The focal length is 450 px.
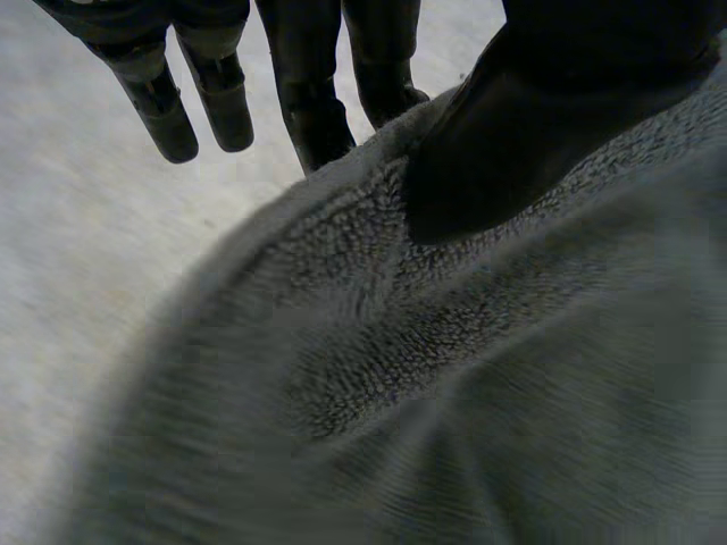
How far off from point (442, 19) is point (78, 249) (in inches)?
29.93

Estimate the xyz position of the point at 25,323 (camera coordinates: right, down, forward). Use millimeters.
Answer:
(-469, 65, 611)

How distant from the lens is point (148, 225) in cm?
68.7

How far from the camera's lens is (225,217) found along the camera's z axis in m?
0.71

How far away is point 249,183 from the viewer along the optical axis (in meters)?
0.74

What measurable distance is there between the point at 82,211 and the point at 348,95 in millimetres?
489

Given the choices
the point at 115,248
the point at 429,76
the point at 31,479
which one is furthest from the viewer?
the point at 429,76

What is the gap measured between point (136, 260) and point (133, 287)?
4.4 cm

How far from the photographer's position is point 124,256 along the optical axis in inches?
26.18

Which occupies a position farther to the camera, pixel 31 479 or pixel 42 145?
pixel 42 145

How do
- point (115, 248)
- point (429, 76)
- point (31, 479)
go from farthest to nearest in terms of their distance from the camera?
point (429, 76) > point (115, 248) > point (31, 479)

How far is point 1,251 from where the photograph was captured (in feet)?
2.11

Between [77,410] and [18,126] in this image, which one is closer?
[77,410]

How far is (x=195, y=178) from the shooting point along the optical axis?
28.67 inches

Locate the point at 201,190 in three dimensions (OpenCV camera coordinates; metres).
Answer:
(-0.265, -0.140, 0.723)

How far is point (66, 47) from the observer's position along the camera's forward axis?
0.78 meters

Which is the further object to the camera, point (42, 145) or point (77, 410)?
point (42, 145)

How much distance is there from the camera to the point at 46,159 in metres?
0.70

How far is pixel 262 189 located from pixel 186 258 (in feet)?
0.55

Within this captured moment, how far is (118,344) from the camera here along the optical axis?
0.62 metres

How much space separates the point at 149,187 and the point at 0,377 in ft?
1.09

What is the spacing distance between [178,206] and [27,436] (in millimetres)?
372

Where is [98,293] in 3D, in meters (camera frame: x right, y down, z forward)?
(-0.385, 0.025, 0.640)
